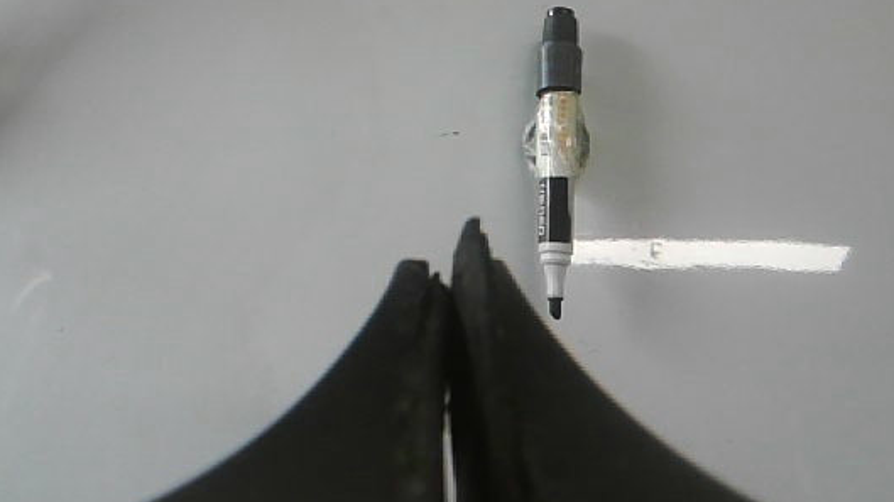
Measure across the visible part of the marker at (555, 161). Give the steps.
Actual span ≈ 2.4 cm
Opposite edges: (528, 158), (584, 166)
Apparent span = √((584 - 528)² + (166 - 158)²) = 57 px
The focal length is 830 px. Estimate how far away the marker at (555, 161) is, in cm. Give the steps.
Depth = focal length · actual span / apparent span = 830 · 2.4 / 57 = 34.9 cm
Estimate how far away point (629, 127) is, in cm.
38.2
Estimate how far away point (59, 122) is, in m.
0.391
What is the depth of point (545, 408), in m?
0.080
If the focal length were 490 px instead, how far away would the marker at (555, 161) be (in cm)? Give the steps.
Depth = focal length · actual span / apparent span = 490 · 2.4 / 57 = 20.6 cm
